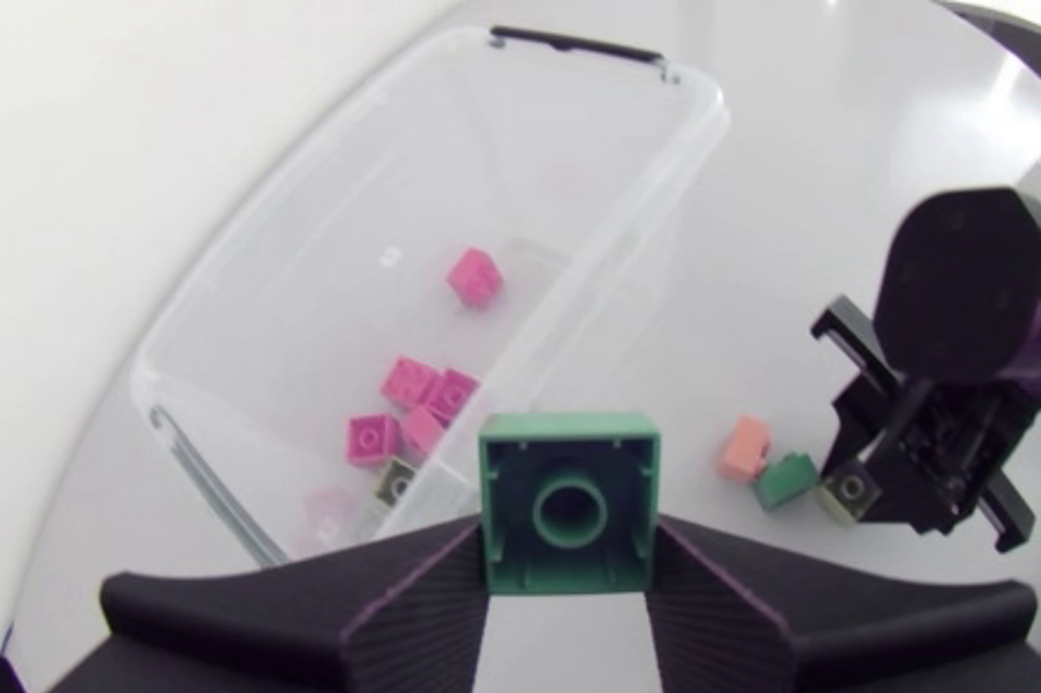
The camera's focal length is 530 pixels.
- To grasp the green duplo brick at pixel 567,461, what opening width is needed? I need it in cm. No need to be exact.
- About 3 centimetres
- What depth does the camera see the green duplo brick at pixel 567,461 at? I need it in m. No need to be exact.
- About 0.10 metres
